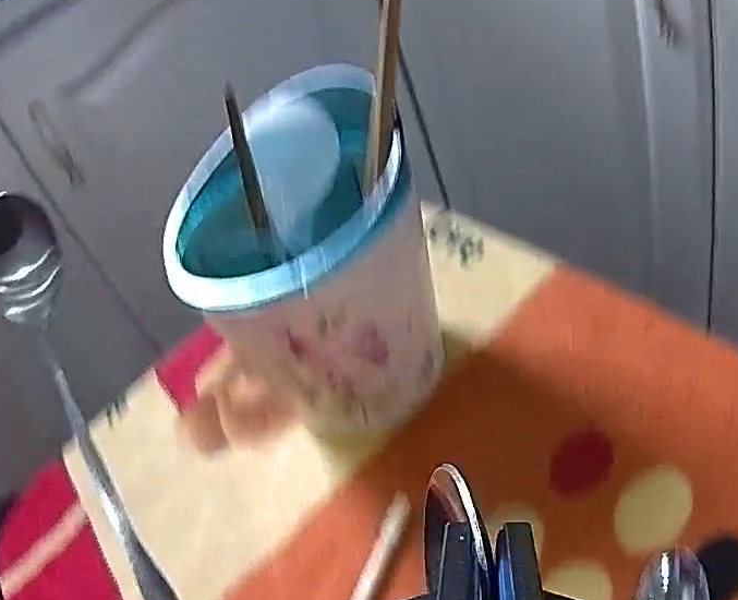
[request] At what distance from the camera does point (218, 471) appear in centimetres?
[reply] Around 36.0 centimeters.
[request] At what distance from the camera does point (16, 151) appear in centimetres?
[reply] Around 62.7 centimeters.
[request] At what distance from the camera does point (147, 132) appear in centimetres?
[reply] Around 71.2 centimeters.
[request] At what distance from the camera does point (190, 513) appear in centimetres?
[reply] Around 34.6 centimeters.
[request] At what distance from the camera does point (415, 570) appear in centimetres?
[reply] Around 28.0 centimeters.
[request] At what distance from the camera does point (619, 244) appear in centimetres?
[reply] Around 75.8 centimeters.
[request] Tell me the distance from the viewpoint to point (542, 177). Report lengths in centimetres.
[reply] Around 79.8 centimeters.
